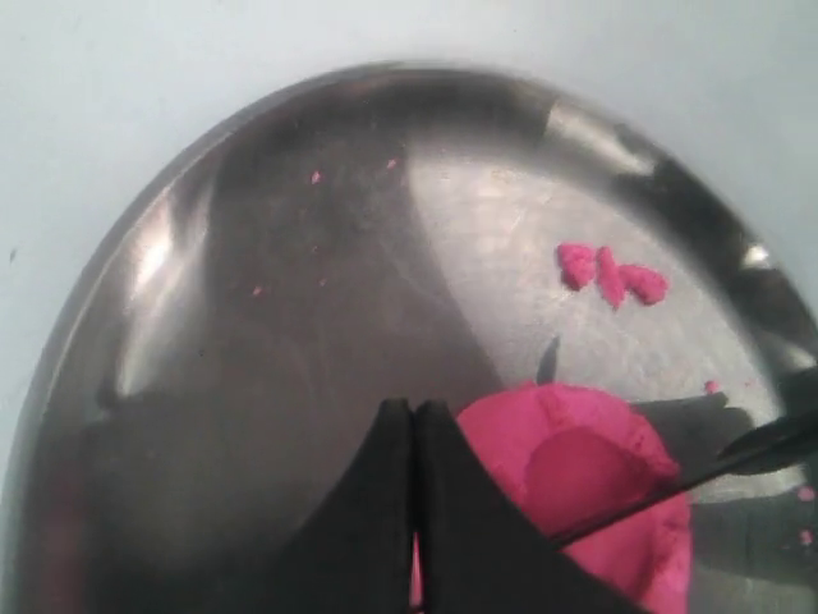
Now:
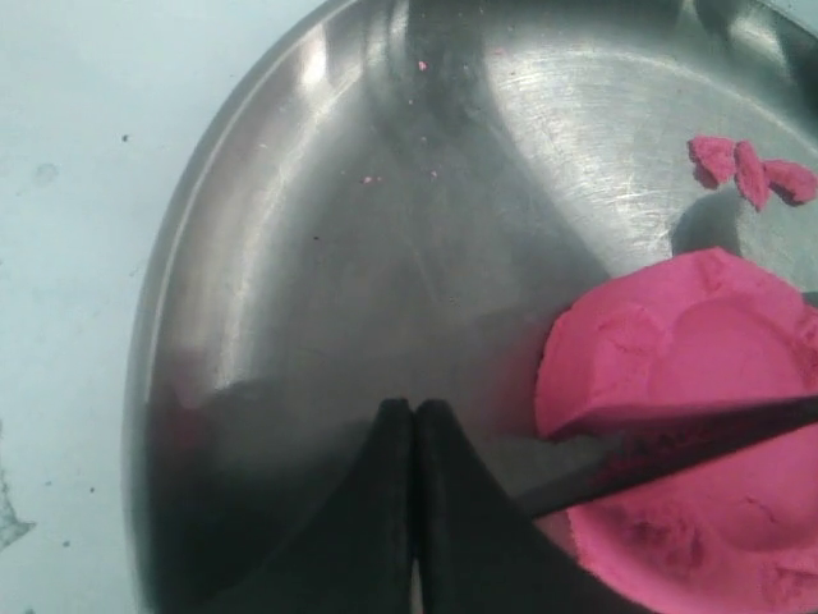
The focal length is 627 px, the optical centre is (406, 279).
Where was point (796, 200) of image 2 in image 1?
[648, 300]
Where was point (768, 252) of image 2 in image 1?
[623, 350]
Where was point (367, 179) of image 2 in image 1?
[257, 290]
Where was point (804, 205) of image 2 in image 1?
[655, 304]
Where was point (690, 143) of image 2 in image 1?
[557, 250]
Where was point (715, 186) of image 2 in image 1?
[577, 288]
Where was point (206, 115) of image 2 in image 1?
[94, 226]
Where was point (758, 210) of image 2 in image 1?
[615, 311]
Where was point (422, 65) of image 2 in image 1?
[316, 177]
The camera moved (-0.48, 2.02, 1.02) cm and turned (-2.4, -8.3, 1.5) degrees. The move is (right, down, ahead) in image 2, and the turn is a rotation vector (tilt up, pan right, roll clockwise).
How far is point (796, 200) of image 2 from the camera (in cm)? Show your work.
Same point in image 1: (648, 300)
Lens distortion: small
Without the rotation = (648, 300) rotated by (2.4, 8.3, -1.5) degrees = (759, 266)
Disparity in y = 266 - 200 = 66 px
Pixels from centre = 266 - 279 = -13 px
Depth = (focal length * move down - pixels from centre * move ahead) / disparity = (627 * 2.02 - (-13) * 1.02) / 66 = (1266.54 - (-13.26)) / 66 = 1279.8 / 66 = 19.4 cm
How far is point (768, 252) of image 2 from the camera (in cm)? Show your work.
Same point in image 1: (623, 350)
Lens distortion: small
Without the rotation = (623, 350) rotated by (2.4, 8.3, -1.5) degrees = (731, 320)
Disparity in y = 320 - 252 = 68 px
Pixels from centre = 320 - 279 = 41 px
Depth = (focal length * move down - pixels from centre * move ahead) / disparity = (627 * 2.02 - 41 * 1.02) / 68 = (1266.54 - 41.82) / 68 = 1224.72 / 68 = 18.0 cm
